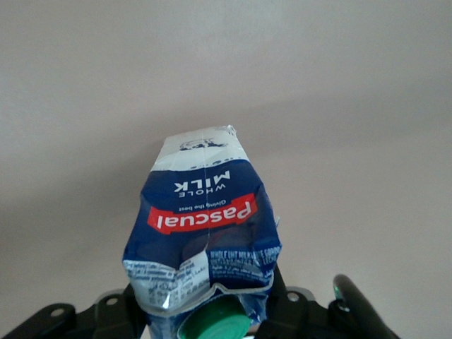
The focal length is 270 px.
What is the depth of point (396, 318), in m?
0.560
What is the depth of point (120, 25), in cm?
33.9
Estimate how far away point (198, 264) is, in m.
0.105
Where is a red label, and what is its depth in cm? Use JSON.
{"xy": [167, 222], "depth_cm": 12.9}
